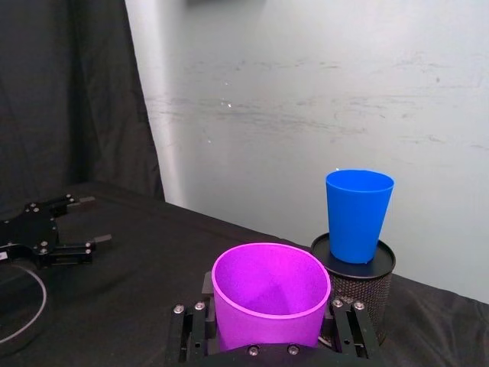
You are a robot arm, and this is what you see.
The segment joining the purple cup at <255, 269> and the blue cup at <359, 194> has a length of 14cm.
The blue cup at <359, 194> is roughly 5cm across.
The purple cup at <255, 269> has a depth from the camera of 16cm.
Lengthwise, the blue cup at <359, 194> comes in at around 10cm.
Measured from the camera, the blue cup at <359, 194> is 26cm away.
